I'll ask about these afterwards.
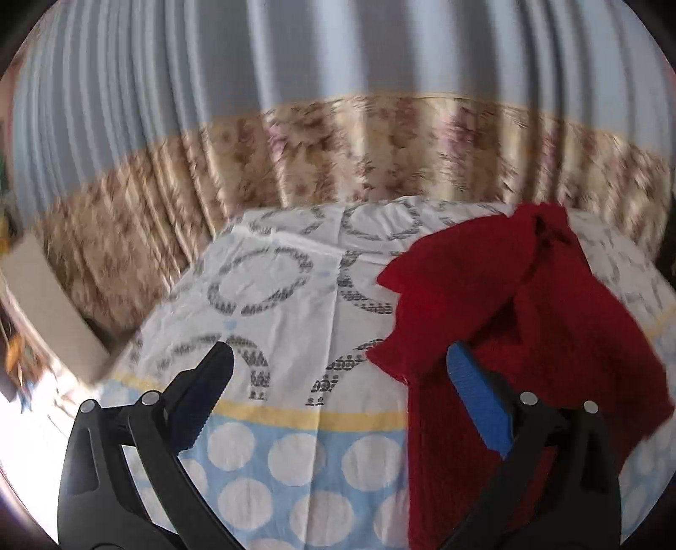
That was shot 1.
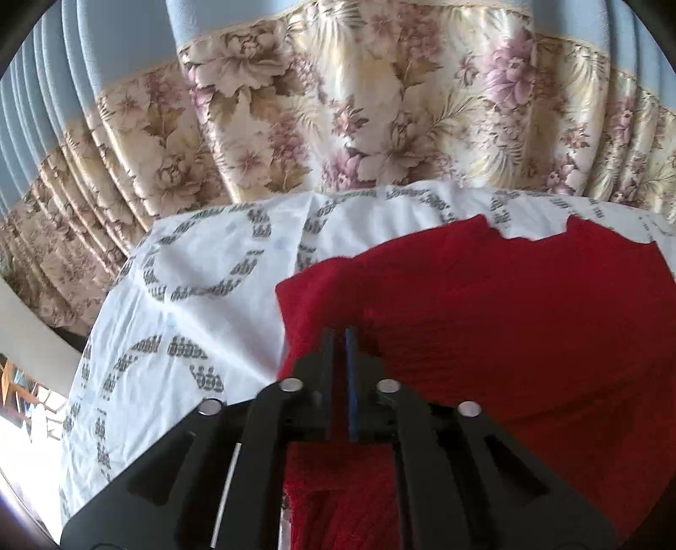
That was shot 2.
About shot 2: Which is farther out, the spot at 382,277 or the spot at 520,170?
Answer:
spot at 520,170
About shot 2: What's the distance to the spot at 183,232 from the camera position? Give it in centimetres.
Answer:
30
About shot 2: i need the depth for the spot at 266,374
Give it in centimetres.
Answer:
16
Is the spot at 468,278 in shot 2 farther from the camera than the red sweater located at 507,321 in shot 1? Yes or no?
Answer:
no
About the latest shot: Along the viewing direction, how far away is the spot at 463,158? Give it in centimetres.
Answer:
37
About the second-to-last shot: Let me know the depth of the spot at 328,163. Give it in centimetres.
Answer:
73
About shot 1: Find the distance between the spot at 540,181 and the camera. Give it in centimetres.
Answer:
55
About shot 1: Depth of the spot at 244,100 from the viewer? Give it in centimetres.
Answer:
58
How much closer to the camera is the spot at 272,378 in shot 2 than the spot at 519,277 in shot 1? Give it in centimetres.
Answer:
10
